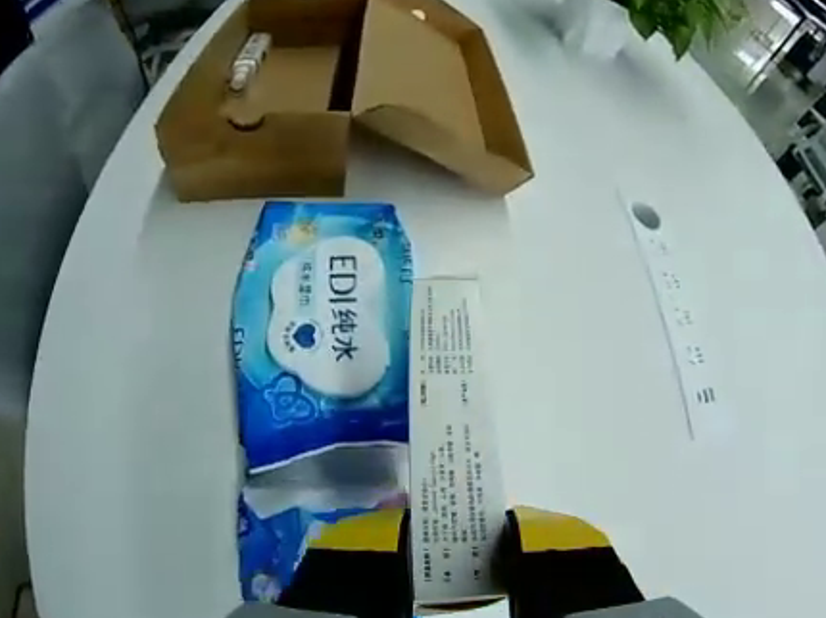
1. How wide is the long white printed carton, so I know how far to open the claw?
Approximately 26 mm
2. From where the camera stands, is the blue soft pack or the white strip closer?
The blue soft pack
3. what depth is the shoe box at
Approximately 375 mm
